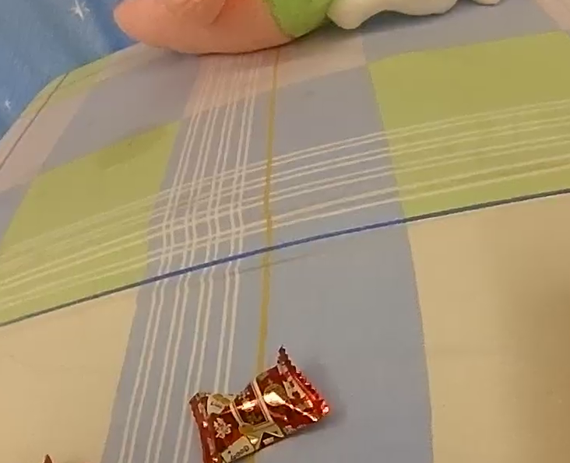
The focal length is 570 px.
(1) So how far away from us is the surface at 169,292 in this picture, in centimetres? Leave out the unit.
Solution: 30.7
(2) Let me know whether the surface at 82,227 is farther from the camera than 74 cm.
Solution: No.
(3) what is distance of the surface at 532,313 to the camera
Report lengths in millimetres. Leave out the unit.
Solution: 220
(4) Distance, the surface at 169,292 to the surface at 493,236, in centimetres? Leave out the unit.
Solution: 16.7
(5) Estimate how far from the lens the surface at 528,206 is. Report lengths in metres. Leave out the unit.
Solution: 0.263
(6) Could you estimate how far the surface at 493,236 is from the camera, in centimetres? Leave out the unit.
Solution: 25.6
